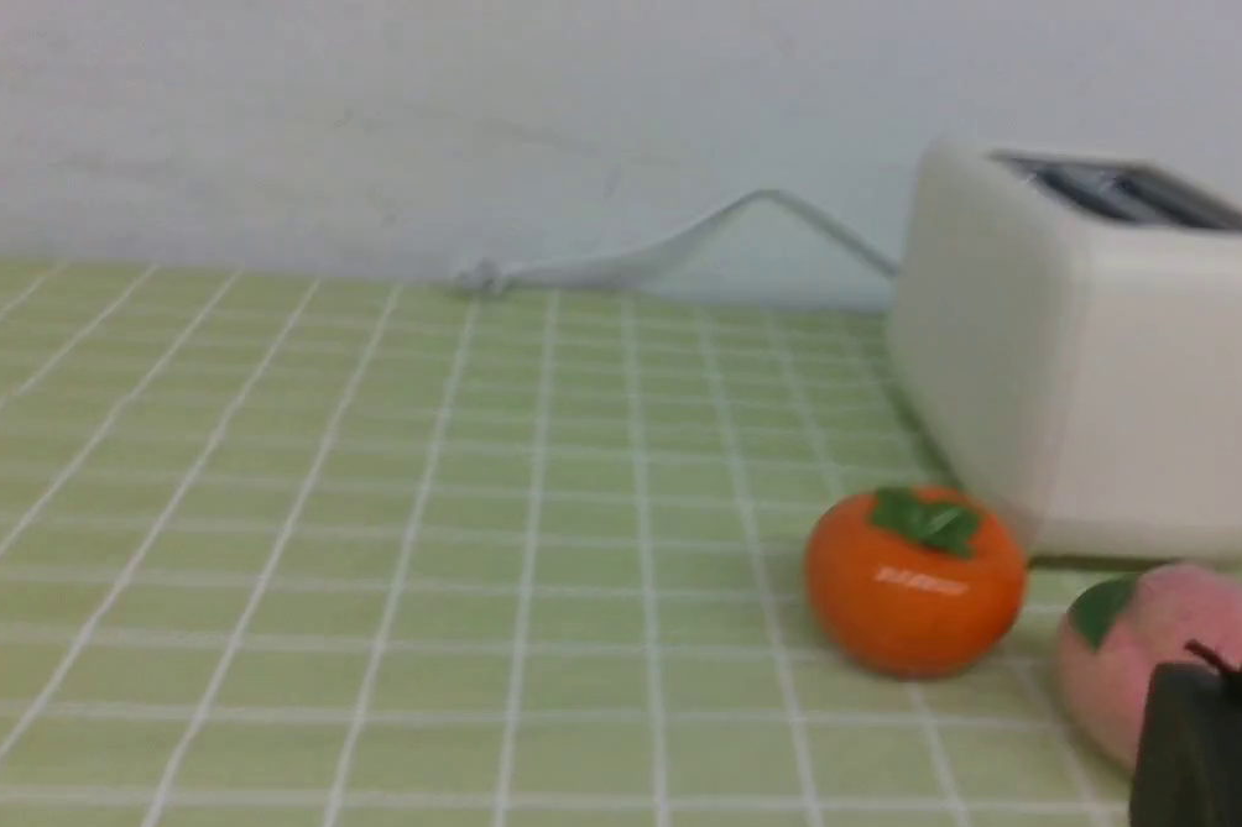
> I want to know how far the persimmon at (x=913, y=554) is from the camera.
39.6 centimeters or so.
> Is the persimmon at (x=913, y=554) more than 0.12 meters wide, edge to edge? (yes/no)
no
